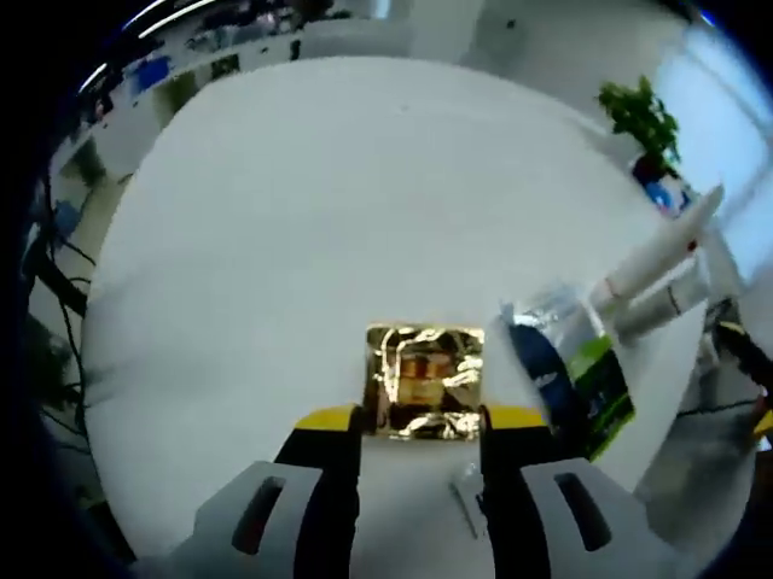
<question>In this image, is the gold foil packet narrower than 10 centimeters?
A: Yes B: No</question>
<answer>A</answer>
<question>What's the distance from my viewpoint to the gold foil packet?
A: 126.9 centimeters B: 27.2 centimeters C: 58.7 centimeters D: 12.6 centimeters</question>
<answer>D</answer>
